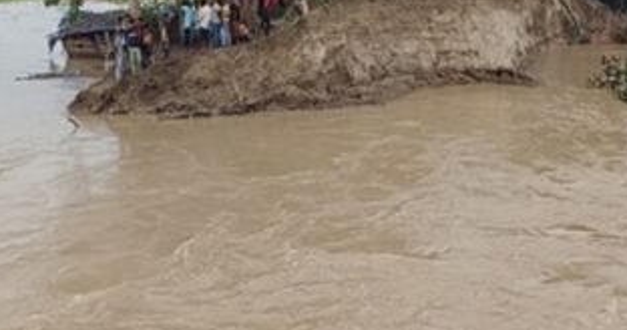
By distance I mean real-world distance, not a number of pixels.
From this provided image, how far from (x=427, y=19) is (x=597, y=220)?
11.9 meters

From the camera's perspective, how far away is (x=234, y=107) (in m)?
21.7

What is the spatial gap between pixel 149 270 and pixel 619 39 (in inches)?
990

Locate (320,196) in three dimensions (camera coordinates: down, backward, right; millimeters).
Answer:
(471, -15693, 119)

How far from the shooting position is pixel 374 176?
16.9 meters

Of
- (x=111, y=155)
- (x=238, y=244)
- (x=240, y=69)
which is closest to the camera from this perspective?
(x=238, y=244)

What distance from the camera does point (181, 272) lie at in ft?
40.4

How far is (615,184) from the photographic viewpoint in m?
16.5

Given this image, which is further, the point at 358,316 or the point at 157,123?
the point at 157,123

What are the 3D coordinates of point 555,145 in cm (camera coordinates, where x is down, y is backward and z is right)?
(-37, -1940, 464)

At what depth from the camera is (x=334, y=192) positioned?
15.9 m

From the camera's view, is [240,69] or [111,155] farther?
[240,69]

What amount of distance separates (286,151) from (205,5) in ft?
20.6

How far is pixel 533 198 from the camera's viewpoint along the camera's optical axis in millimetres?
15609

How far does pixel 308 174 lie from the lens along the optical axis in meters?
17.0

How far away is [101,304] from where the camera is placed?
37.1 feet

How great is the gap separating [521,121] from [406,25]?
470 centimetres

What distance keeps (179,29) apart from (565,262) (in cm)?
1364

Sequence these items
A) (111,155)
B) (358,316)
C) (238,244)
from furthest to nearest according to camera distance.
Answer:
(111,155) → (238,244) → (358,316)

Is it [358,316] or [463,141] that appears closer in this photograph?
[358,316]

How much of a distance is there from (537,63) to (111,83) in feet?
38.2

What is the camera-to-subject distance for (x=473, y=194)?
622 inches

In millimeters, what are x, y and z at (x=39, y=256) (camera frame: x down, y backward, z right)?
(1110, -12989, -3266)
